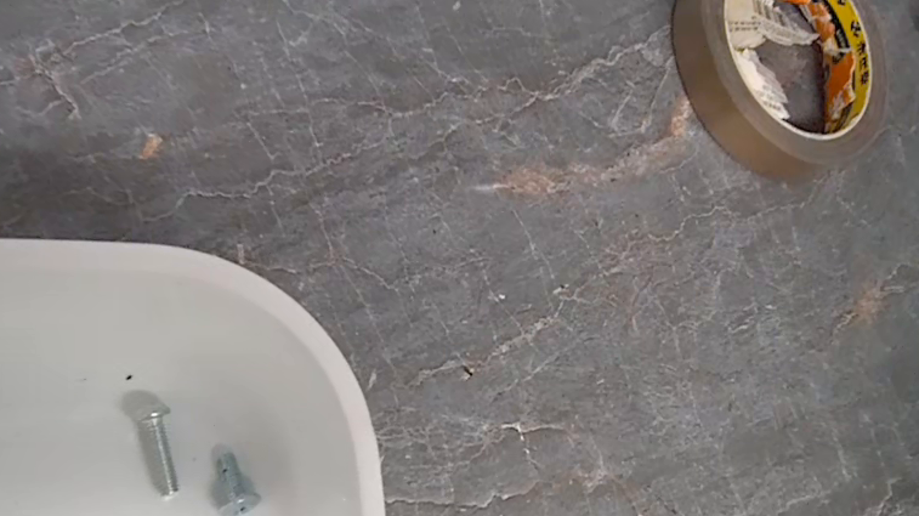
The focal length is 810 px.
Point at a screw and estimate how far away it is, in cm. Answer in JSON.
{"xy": [159, 436], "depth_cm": 22.3}
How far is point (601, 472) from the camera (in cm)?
28.2
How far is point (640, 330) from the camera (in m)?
0.300
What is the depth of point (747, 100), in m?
0.316
